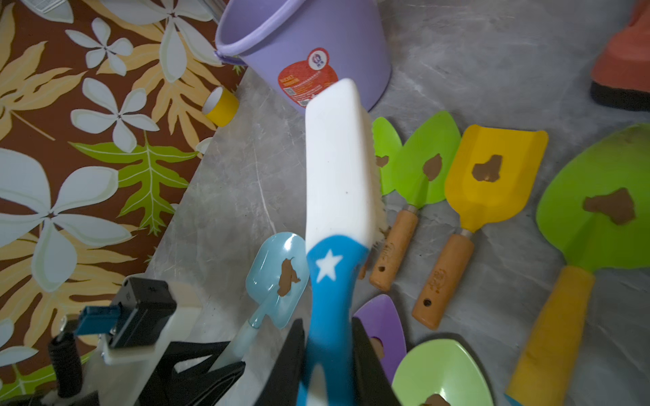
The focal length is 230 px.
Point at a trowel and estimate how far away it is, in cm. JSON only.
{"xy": [278, 275], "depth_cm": 26.2}
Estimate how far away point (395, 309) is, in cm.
21.5
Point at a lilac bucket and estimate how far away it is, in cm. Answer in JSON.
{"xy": [305, 43], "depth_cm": 24.2}
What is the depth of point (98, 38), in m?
0.472
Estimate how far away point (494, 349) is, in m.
0.183
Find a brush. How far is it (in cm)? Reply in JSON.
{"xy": [346, 215], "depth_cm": 9.7}
